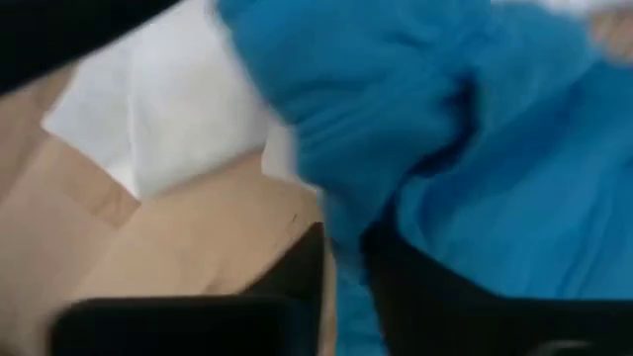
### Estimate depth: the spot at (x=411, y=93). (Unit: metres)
~0.11 metres

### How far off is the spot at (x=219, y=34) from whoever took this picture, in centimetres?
~12 centimetres

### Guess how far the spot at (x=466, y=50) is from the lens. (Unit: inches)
~4 inches

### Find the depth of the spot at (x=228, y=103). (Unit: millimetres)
~127 millimetres

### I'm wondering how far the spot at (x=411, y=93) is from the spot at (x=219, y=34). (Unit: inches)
~3 inches

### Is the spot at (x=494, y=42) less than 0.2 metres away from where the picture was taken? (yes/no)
Yes

